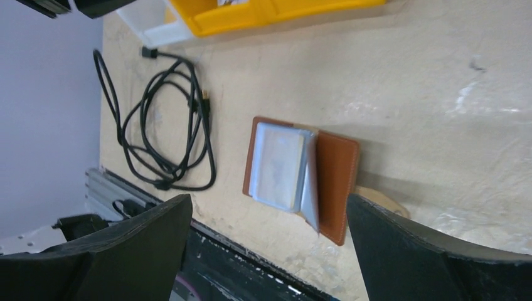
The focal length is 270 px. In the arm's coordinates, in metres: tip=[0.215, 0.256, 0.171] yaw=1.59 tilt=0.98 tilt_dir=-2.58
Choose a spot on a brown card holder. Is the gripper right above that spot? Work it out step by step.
Brown card holder: at (337, 147)
Going straight down, the gripper lands at: (352, 180)
Gap right in the picture ≈ -0.017 m
Gap up in the picture ≈ 0.029 m
Picture right, in the arm's axes = (cos(yaw), sin(yaw)) = (cos(1.59), sin(1.59)) = (-0.019, 1.000)
Picture up, in the arm's axes = (-sin(yaw), cos(yaw)) = (-1.000, -0.019)
Move = gap right * picture right + gap up * picture up = -0.017 * (-0.019, 1.000) + 0.029 * (-1.000, -0.019) = (-0.029, -0.018) m
New position = tip + move = (0.215, 0.256) + (-0.029, -0.018) = (0.186, 0.238) m
Length of the move = sqrt((-0.029)^2 + (-0.018)^2) = 0.034 m
Lined up (within 0.02 m)? 0.034 >= 0.02, so no
